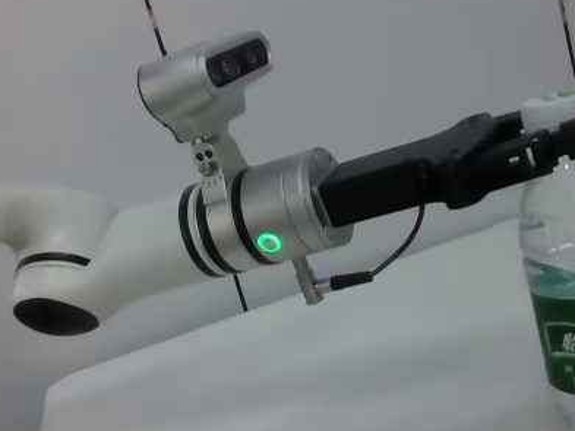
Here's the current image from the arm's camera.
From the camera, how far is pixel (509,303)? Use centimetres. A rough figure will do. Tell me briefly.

Pixel (509,303) lies at roughly 67 cm from the camera.

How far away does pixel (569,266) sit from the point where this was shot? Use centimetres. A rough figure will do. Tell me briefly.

The depth of pixel (569,266) is 44 cm.

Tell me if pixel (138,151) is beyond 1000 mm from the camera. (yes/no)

No.

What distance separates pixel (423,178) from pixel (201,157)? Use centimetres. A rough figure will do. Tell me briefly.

A string stretched from pixel (423,178) to pixel (201,157) would measure 14 cm.

